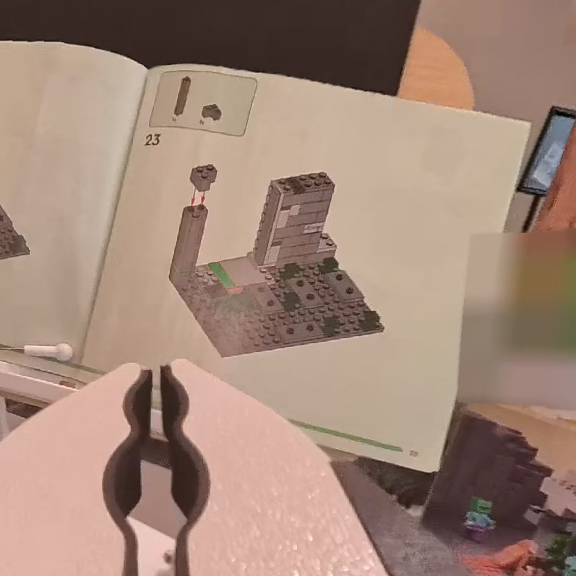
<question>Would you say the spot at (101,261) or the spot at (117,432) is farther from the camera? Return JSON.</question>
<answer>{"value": "spot at (101,261)"}</answer>
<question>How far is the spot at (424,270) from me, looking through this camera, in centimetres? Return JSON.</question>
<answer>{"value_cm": 31.6}</answer>
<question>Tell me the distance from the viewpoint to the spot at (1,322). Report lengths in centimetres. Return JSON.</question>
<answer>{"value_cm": 30.8}</answer>
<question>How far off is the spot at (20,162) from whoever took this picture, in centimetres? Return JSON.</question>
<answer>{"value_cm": 32.2}</answer>
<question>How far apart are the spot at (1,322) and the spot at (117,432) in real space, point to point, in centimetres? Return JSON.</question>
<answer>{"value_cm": 25.1}</answer>
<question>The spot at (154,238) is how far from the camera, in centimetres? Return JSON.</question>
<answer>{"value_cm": 31.4}</answer>
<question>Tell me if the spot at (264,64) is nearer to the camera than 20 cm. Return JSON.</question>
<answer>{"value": false}</answer>
